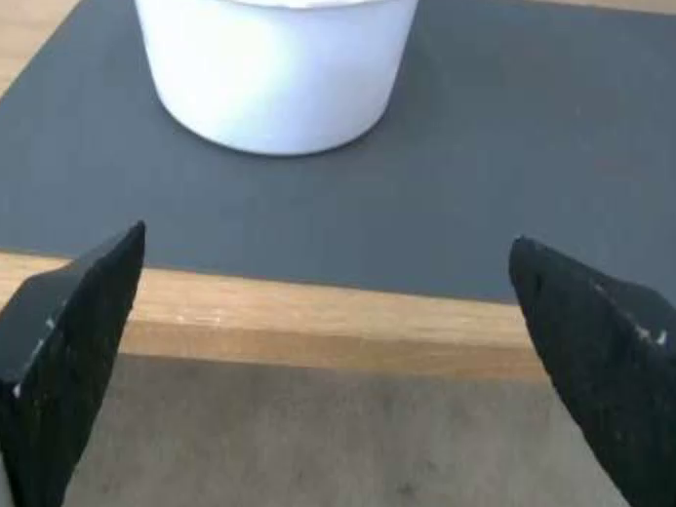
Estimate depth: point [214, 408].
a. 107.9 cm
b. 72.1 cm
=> a
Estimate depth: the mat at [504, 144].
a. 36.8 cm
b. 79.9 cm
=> a
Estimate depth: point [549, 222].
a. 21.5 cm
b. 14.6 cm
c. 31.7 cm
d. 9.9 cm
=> c
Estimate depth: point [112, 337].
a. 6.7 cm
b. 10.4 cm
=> b
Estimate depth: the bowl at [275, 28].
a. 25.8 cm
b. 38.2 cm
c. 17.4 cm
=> a
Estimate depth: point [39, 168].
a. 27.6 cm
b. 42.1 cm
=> a
